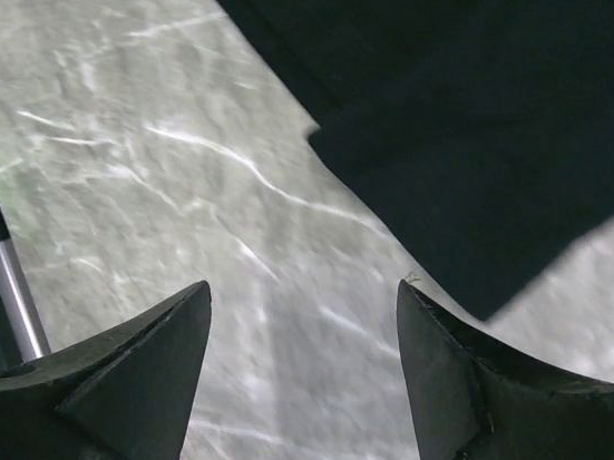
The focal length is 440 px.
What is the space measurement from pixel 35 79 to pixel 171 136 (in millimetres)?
59

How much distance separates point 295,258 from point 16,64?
0.447ft

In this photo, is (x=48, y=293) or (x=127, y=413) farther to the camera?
(x=48, y=293)

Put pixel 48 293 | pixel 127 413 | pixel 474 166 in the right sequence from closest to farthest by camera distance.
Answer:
pixel 127 413, pixel 474 166, pixel 48 293

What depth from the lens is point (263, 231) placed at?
0.183 m

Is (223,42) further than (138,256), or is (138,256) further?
(138,256)

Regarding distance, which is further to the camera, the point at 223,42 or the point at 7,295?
the point at 7,295

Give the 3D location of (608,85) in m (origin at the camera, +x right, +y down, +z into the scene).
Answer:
(0.100, -0.048, 0.143)

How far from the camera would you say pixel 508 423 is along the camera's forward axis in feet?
0.194

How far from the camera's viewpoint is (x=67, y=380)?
2.73 inches

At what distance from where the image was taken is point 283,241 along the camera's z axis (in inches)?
7.22

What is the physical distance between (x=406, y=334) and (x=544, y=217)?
0.075m

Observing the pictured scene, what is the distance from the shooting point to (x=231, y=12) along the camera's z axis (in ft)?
0.514

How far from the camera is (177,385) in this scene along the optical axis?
115 mm

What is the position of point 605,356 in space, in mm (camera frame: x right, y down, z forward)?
(125, 53, 178)

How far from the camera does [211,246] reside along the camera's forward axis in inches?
7.44

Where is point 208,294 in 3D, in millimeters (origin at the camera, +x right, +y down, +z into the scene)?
(-33, 22, 149)

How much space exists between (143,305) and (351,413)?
11.0 centimetres

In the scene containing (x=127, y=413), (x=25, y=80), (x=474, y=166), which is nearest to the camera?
(x=127, y=413)

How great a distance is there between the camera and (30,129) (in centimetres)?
18.4

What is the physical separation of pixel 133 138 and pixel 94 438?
132 mm

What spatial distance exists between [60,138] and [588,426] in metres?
0.200

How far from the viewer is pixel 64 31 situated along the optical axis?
170 millimetres
